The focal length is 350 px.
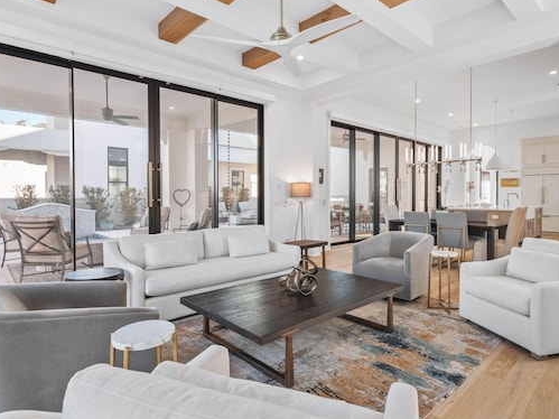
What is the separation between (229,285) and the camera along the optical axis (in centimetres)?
380

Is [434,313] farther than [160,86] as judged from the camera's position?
No

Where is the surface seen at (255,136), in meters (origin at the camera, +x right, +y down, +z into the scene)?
(-0.42, -1.34, 6.30)

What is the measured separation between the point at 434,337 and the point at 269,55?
4.08m

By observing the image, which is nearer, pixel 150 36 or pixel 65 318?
pixel 65 318

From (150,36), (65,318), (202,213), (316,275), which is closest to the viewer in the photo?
(65,318)

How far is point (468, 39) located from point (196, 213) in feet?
14.5

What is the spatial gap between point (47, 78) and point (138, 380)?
4.50 meters

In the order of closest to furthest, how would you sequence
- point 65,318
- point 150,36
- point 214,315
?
point 65,318
point 214,315
point 150,36

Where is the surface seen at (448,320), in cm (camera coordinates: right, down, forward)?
(159, 105, 324)

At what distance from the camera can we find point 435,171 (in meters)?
10.6

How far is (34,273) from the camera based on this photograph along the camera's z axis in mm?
4127

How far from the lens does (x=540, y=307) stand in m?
2.44

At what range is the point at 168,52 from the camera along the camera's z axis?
15.1ft

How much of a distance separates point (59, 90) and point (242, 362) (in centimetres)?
381

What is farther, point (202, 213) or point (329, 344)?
point (202, 213)

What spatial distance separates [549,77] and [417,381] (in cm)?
648

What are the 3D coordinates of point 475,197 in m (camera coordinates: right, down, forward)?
(6.04, -0.37, 10.45)

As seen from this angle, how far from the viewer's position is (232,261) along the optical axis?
3964mm

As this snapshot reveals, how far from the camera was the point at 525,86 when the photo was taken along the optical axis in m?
6.51

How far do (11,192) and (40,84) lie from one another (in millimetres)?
1273

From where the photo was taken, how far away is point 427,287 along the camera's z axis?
399 cm

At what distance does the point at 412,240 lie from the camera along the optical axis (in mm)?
4014
